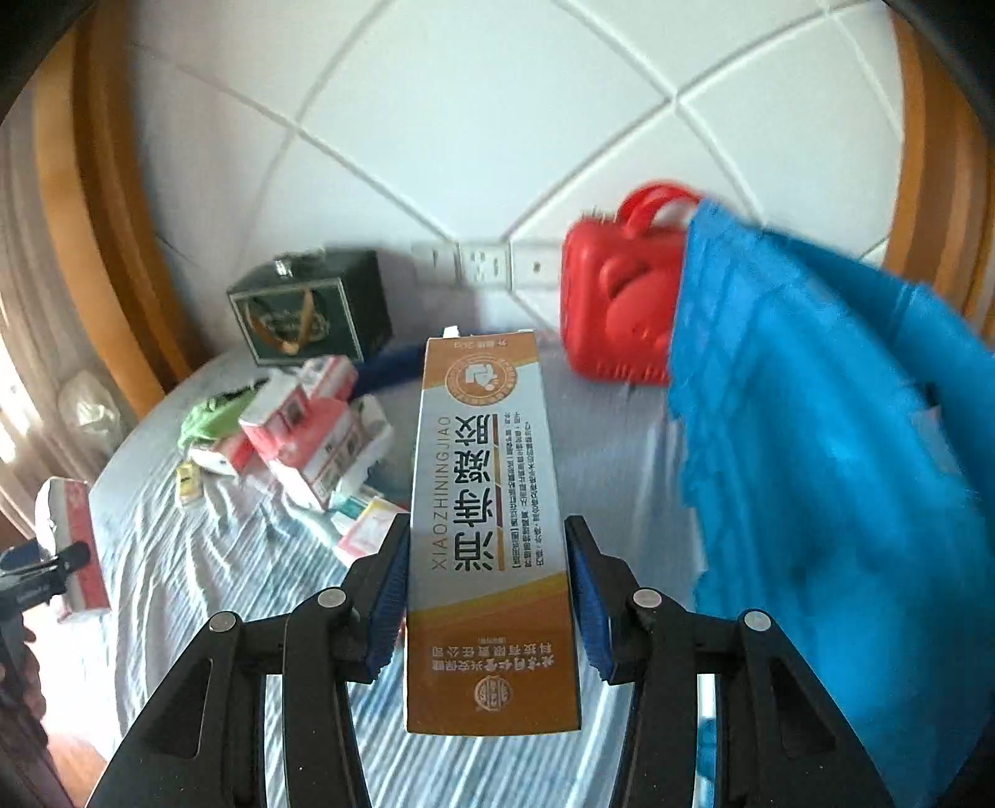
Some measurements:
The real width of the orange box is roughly 4.4 cm.
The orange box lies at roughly 10.9 cm from the camera.
